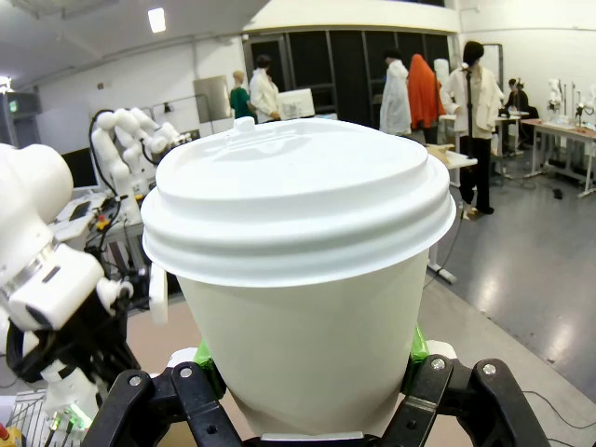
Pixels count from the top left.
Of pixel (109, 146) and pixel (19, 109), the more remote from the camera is pixel (19, 109).
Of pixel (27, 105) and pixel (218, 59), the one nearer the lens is pixel (27, 105).
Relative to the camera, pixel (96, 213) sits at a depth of 7.1 feet.
